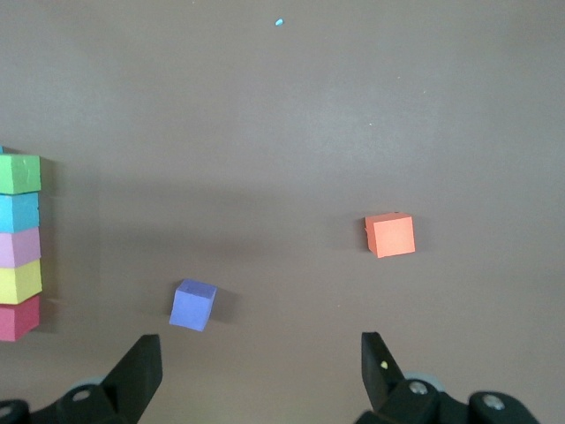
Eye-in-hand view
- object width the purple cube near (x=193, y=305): 6.4 cm.
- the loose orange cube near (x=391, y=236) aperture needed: 7.7 cm.
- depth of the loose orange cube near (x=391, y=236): 54.4 cm.
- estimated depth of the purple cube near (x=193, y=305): 56.8 cm.
